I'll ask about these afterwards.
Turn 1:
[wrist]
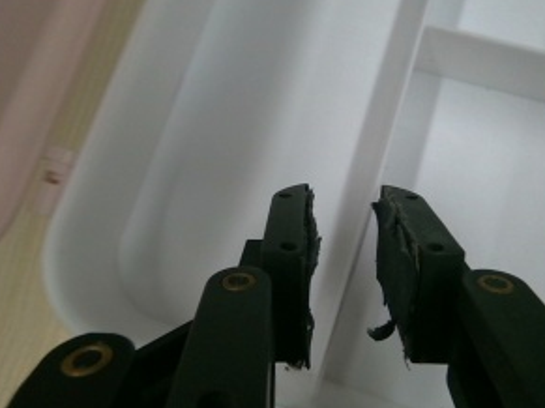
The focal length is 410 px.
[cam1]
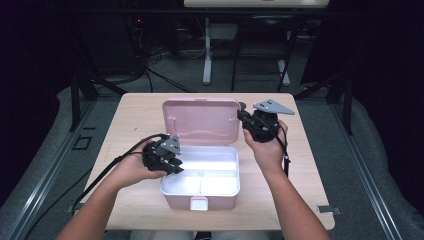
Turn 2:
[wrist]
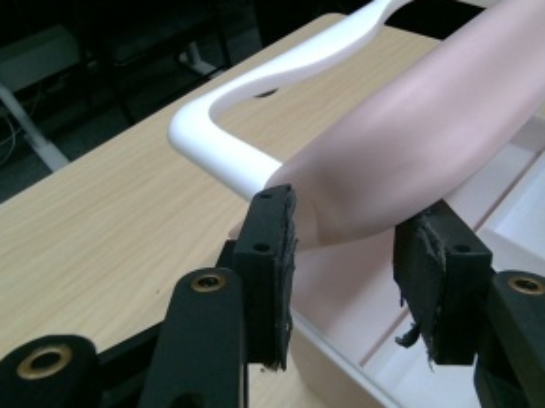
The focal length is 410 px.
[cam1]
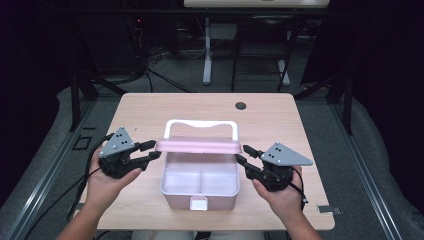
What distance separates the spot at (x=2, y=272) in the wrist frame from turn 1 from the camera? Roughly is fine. 26 cm
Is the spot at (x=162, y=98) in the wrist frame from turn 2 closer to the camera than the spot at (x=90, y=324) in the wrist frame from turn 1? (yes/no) no
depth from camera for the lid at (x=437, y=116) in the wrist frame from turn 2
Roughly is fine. 8 cm
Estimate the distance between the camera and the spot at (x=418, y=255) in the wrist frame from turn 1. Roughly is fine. 7 cm
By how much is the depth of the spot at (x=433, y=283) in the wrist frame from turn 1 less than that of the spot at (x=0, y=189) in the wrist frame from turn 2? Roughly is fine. 151 cm
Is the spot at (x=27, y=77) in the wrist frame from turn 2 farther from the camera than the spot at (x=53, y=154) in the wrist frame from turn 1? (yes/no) yes
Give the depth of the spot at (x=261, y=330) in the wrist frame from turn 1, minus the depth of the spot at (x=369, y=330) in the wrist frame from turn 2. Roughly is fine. -15 cm
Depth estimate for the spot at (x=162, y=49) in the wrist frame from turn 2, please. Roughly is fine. 130 cm
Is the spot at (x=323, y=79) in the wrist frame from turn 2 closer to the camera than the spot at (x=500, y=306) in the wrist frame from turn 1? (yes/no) no
